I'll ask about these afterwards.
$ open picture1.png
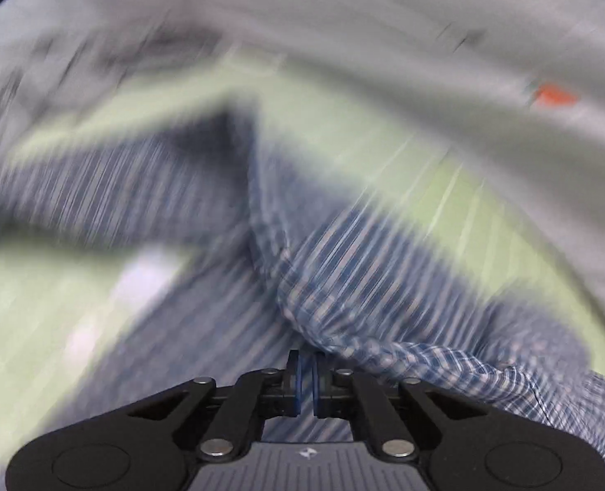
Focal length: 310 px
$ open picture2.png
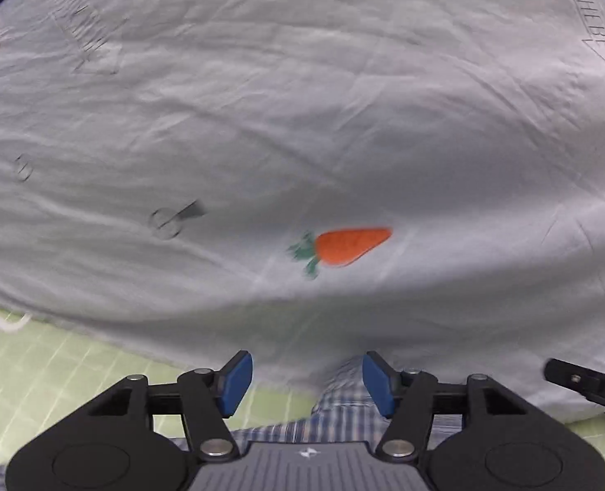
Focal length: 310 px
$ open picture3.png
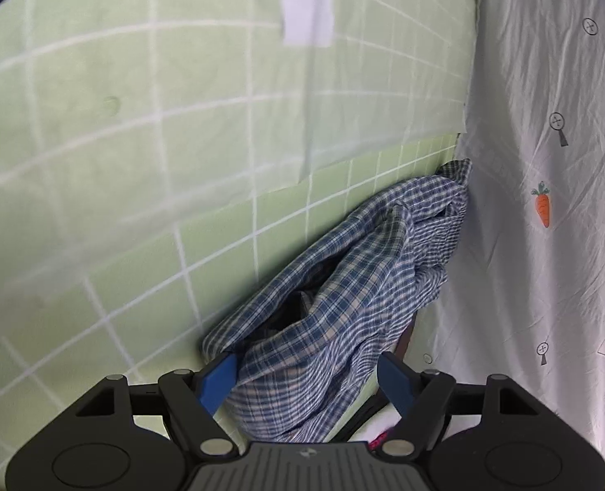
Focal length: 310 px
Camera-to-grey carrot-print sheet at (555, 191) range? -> Approximately 13.8 inches
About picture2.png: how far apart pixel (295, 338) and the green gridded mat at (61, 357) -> Approximately 10.3 inches
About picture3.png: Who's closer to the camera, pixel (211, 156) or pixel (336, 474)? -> Pixel (336, 474)
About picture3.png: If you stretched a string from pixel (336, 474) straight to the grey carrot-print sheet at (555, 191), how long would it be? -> Approximately 20.2 inches
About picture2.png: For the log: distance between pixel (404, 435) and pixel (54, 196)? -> Approximately 14.0 inches
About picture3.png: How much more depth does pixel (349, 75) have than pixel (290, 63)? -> Approximately 1.5 inches
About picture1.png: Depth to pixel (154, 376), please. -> Approximately 6.0 inches
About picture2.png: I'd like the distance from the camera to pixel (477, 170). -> Approximately 8.2 inches
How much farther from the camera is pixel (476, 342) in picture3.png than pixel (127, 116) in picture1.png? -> 10.9 inches
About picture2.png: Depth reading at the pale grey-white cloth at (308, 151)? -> Approximately 8.7 inches
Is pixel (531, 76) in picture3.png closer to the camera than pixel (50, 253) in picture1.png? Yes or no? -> No
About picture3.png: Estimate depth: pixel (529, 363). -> Approximately 18.0 inches
